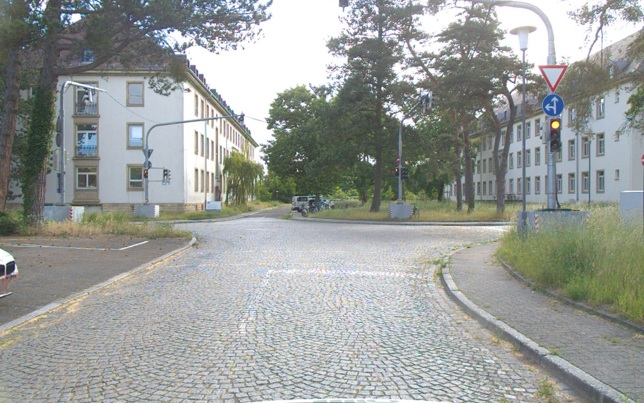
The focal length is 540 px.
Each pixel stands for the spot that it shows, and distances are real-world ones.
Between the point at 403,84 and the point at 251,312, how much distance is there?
33430mm

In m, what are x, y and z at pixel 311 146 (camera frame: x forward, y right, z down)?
(54.66, -1.62, -4.97)

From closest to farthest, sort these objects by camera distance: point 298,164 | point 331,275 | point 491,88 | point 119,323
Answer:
point 119,323
point 331,275
point 491,88
point 298,164

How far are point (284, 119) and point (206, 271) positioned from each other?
152 ft

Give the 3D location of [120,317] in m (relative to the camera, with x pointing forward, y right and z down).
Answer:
(7.17, -2.73, 1.50)

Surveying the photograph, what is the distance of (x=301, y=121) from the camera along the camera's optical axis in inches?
2178

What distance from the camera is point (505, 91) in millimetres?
33945

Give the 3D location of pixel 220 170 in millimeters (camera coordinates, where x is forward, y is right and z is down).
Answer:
(67278, -13205, -3343)

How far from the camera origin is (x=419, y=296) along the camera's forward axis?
8929mm

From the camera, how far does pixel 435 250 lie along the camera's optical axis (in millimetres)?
16818

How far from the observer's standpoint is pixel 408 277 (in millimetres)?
11025

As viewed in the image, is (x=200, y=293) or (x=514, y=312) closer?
(x=514, y=312)

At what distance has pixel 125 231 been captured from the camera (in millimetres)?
19917

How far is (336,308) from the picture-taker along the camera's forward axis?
7.64 m

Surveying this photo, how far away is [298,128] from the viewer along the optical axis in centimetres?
5600

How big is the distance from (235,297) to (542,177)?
65.5 metres

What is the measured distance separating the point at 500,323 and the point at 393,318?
1.40 metres

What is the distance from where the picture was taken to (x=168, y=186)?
47.3 m

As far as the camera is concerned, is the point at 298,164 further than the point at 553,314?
Yes

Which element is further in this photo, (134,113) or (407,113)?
(134,113)

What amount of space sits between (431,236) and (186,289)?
1497 centimetres

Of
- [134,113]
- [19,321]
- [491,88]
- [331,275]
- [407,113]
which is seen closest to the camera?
[19,321]

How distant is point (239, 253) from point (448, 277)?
698cm
